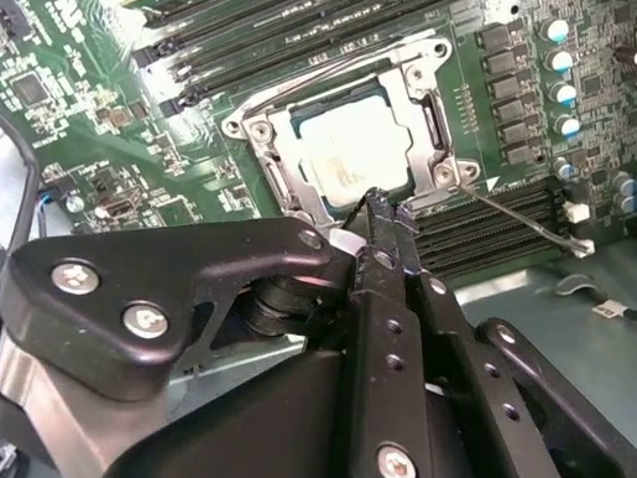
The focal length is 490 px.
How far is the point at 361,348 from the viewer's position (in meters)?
0.082

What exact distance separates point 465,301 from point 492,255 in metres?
0.028

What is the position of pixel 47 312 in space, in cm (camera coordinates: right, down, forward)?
(-3.5, 1.0, 6.5)

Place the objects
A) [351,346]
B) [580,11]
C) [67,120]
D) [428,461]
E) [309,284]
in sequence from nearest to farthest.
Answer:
[428,461] < [351,346] < [309,284] < [580,11] < [67,120]

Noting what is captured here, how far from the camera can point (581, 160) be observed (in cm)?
21.9

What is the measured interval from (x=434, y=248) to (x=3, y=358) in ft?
0.657

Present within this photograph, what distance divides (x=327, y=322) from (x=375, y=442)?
5.2 cm

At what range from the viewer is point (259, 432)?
65mm

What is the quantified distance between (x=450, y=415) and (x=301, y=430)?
1.20 inches

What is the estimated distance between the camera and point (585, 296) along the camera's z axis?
224 millimetres

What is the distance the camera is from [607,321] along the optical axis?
0.677ft

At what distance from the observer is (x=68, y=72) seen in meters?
0.212

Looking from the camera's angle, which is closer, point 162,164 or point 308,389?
point 308,389

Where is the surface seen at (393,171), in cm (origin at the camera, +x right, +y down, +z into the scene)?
(3.4, -3.0, 21.9)

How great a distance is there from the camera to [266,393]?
7.2cm

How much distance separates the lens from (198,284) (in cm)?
8.5

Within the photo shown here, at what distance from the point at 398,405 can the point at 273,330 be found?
0.042 metres

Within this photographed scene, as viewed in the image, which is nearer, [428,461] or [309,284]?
[428,461]

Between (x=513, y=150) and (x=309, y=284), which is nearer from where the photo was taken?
(x=309, y=284)

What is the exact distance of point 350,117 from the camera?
0.207m

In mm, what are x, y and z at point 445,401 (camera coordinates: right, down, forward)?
(23, 30, 88)

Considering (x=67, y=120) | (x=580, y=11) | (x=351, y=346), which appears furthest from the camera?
(x=67, y=120)

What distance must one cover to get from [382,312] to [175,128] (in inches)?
6.32
